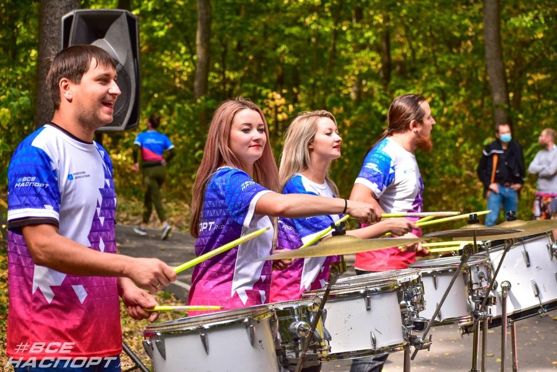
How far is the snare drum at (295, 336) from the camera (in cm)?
645.6
